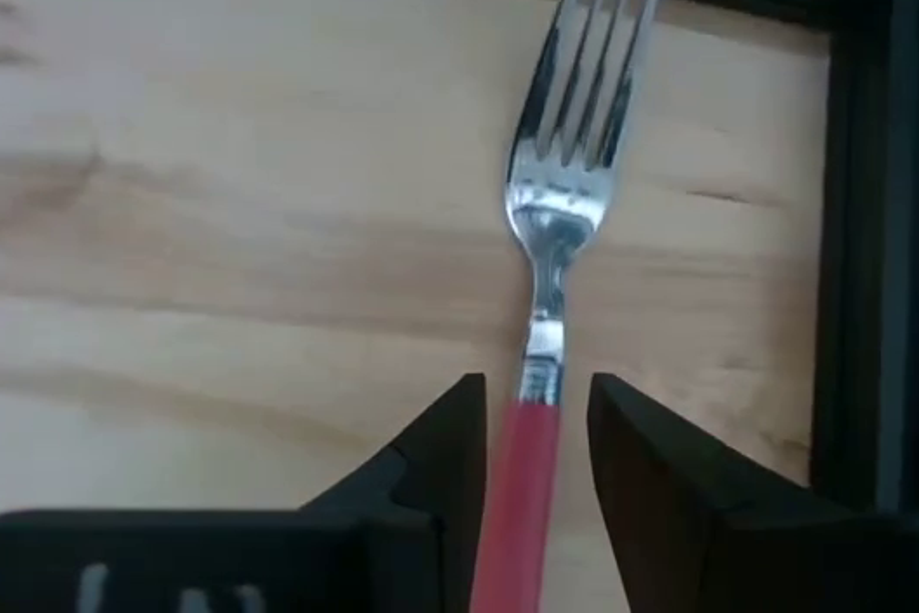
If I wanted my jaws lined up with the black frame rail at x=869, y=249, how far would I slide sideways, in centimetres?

Close to 8.5cm right.

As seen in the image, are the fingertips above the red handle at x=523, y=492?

Yes.

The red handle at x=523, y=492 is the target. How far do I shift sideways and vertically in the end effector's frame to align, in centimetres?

Shift 0.1cm left and 2.7cm down.

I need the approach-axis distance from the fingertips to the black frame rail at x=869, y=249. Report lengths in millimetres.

The black frame rail at x=869, y=249: 38mm.

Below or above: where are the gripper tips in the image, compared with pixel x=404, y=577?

In the image, the gripper tips are above pixel x=404, y=577.

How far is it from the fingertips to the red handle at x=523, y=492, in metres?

The red handle at x=523, y=492 is 0.028m away.

